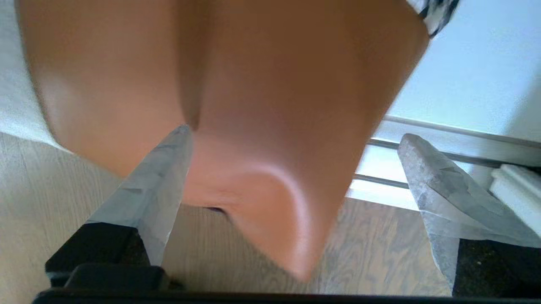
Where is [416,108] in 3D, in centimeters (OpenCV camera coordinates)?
(12.5, -3.8, 23.6)

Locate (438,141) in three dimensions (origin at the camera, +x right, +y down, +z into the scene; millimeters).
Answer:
(154, -10, 250)

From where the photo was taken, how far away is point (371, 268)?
0.41 m

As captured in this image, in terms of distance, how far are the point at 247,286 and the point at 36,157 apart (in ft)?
1.26

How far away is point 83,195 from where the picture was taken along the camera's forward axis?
0.43 m

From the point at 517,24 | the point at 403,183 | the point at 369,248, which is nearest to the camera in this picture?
the point at 517,24

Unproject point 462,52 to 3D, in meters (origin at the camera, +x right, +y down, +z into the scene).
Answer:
(0.147, -0.077, 0.209)

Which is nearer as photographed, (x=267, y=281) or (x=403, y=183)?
(x=403, y=183)

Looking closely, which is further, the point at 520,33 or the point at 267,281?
the point at 267,281

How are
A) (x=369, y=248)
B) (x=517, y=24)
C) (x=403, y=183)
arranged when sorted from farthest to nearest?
(x=369, y=248)
(x=403, y=183)
(x=517, y=24)

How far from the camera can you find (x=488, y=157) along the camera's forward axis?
0.25m

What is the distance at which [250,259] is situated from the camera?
1.411 feet

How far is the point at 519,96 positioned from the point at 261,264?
0.38 meters

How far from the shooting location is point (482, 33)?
0.20 m

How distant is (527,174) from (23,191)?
661 millimetres

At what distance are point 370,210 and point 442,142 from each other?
0.489ft

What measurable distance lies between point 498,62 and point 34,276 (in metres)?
0.81

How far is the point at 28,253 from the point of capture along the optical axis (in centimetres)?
51.5

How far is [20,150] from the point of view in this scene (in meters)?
0.41

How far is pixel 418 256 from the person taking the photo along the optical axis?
1.288 ft

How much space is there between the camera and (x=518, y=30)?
0.20 meters

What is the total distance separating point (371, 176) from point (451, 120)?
0.280 ft

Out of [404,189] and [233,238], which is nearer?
[404,189]
